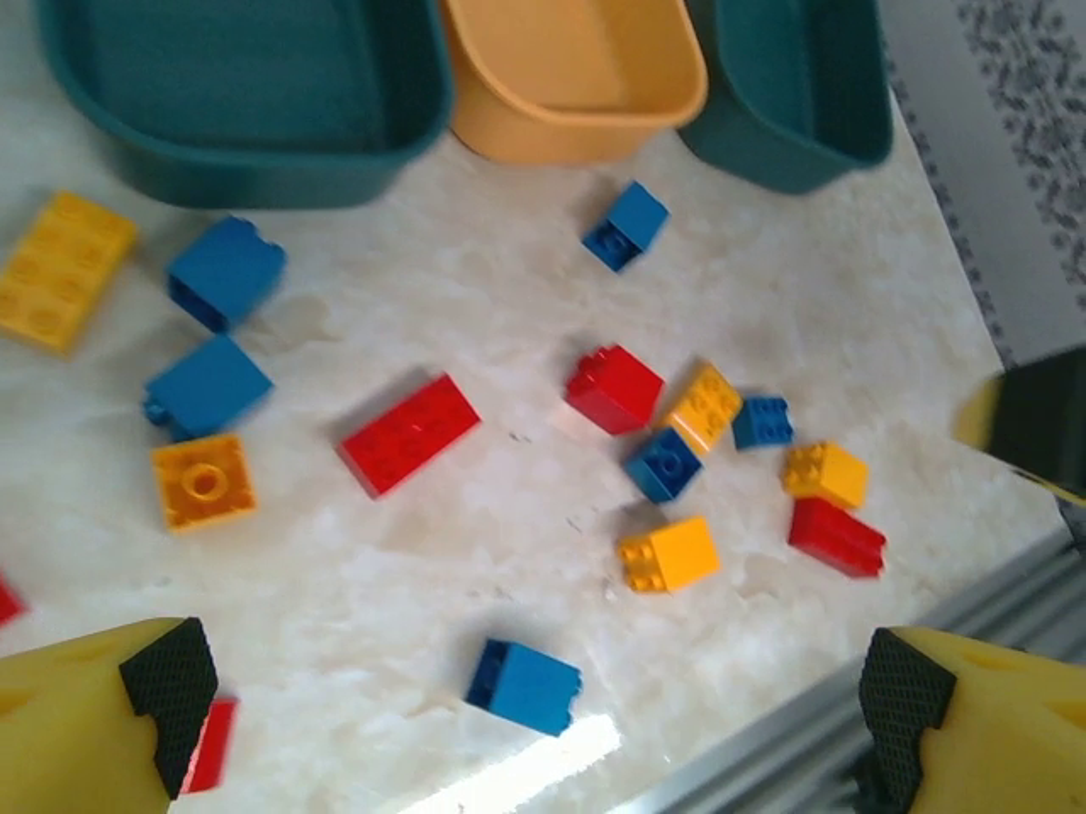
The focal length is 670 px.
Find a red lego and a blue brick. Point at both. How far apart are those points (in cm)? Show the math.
Red lego: pixel (394, 445), depth ≈ 31.1 cm
Blue brick: pixel (521, 685), depth ≈ 29.8 cm
Difference in the image plane ≈ 12.2 cm
Depth difference = 31.1 - 29.8 = 1.3 cm
Distance = √(difference in the image plane² + depth difference²) = √(12.2² + 1.3²) = 12.3 cm
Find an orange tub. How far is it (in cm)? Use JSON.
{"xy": [564, 80], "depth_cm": 43.6}
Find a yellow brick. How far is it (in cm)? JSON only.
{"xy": [61, 267], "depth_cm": 26.9}
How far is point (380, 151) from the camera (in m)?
0.36
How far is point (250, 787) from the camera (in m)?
0.27
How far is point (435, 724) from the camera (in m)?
0.31
